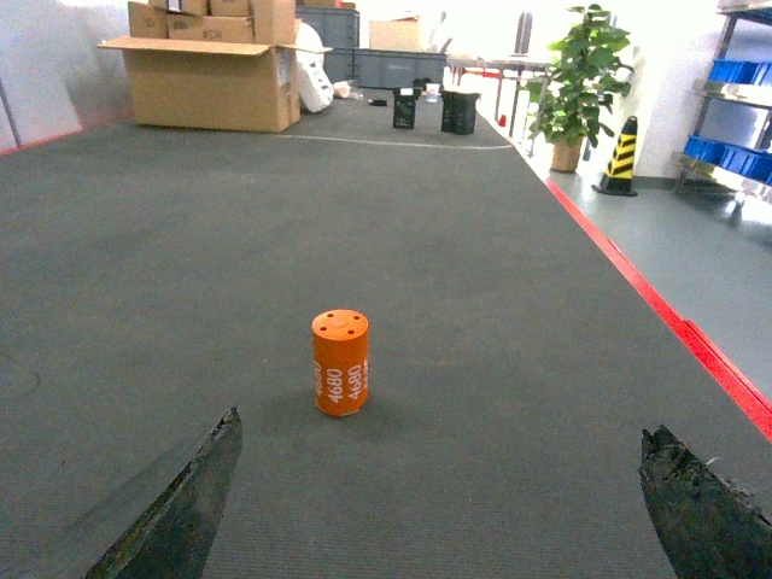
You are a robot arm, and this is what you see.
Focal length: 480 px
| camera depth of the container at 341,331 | 0.369 m |
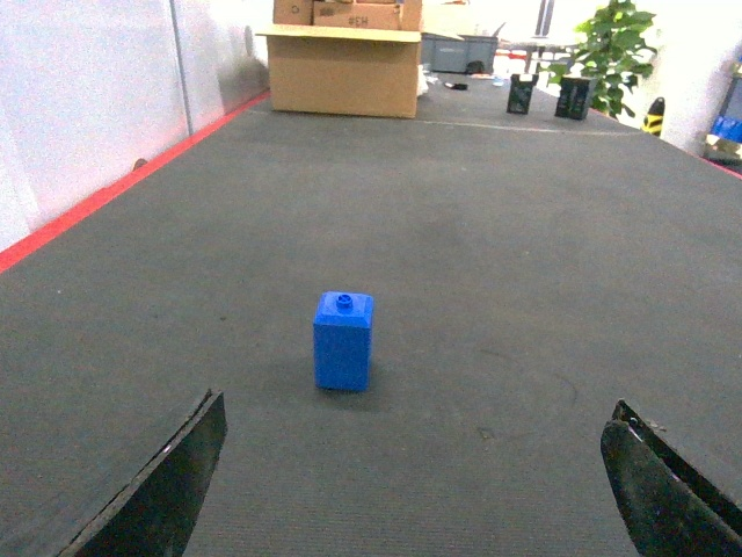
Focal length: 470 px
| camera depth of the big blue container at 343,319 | 0.365 m |
